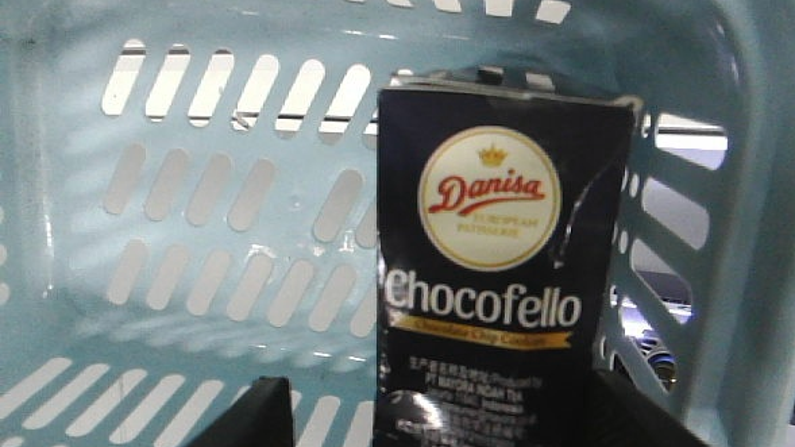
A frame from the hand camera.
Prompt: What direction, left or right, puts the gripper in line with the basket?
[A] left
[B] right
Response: [A] left

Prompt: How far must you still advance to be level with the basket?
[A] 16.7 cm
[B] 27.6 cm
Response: [A] 16.7 cm

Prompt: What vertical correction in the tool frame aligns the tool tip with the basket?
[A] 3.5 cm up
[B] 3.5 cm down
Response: [A] 3.5 cm up

